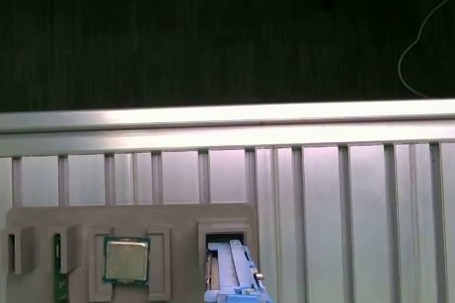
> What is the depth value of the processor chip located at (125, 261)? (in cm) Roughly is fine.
Around 31 cm
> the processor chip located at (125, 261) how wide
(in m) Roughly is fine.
Around 0.04 m
